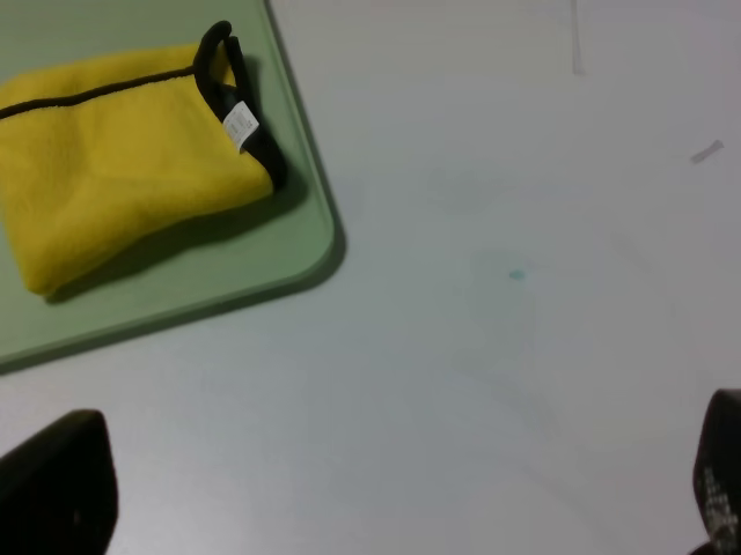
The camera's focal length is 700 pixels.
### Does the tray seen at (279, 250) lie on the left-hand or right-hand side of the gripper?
The tray seen at (279, 250)? left.

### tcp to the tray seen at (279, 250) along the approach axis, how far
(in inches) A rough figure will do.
Something like 12 inches.

